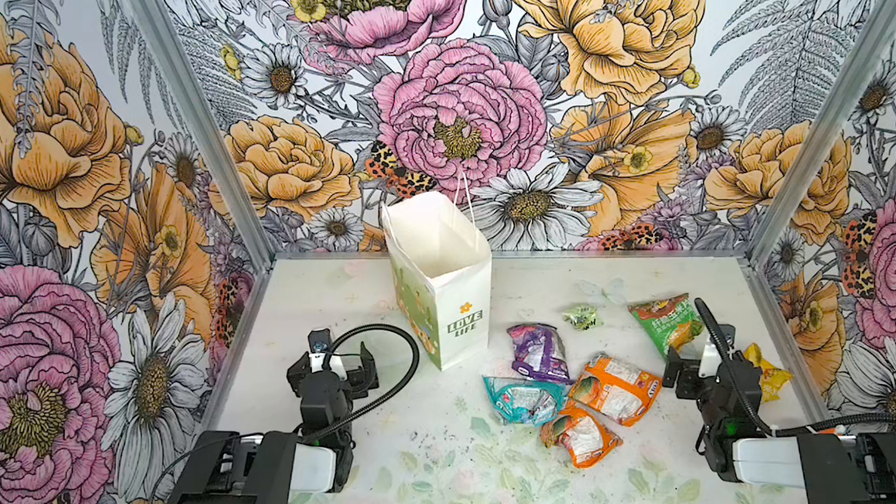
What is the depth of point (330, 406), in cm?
72.3
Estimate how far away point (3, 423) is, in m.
0.60
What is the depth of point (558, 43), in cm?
90.6
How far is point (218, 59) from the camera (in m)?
0.92
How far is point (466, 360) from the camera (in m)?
1.04
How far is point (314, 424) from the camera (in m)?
0.72
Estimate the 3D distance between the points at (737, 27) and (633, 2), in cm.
19.1
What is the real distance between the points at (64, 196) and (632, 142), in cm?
94.5
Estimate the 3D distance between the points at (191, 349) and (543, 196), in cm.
77.7
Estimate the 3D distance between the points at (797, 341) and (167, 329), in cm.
126.0
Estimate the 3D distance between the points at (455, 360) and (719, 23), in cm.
76.3
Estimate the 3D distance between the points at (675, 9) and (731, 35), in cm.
11.3
